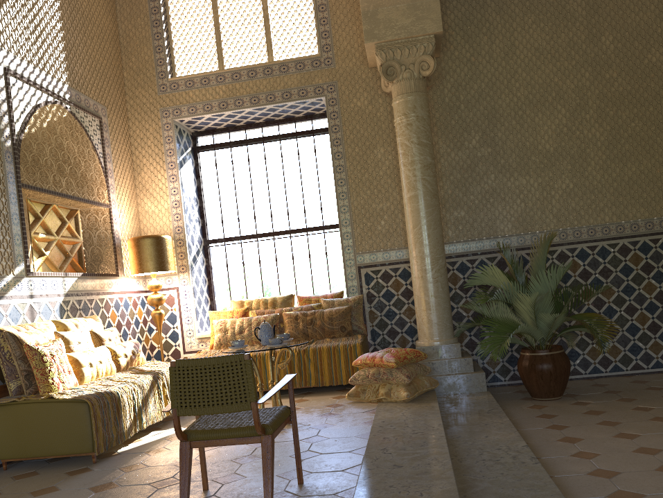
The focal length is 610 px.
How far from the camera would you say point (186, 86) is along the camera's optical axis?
11.3m

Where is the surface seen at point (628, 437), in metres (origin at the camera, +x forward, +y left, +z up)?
(6.63, -3.25, -2.06)

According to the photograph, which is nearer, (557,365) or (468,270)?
(557,365)

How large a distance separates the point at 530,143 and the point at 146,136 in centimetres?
681

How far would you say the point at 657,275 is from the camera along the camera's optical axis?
10.1 m

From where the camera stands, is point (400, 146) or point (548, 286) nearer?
point (548, 286)

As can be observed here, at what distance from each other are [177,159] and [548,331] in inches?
277

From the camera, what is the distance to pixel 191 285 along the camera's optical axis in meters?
11.1

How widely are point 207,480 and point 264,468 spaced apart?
39.8 inches

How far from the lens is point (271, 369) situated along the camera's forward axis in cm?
775

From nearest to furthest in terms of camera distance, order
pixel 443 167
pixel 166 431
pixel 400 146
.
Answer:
pixel 166 431 → pixel 400 146 → pixel 443 167

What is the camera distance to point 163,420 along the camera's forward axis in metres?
8.56

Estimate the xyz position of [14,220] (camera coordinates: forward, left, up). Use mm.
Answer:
(7672, 3962, 347)

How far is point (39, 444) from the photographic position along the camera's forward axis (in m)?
6.45

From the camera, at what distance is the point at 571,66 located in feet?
34.4

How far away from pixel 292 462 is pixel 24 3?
721 centimetres

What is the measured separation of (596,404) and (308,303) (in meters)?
4.80

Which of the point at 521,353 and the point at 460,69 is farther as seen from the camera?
the point at 460,69

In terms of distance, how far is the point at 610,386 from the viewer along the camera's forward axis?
9.38m

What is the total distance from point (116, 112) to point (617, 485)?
9624mm

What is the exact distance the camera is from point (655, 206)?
10.2 meters

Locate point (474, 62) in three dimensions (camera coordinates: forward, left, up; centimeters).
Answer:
(1069, -244, 316)

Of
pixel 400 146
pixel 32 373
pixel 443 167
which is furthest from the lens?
pixel 443 167
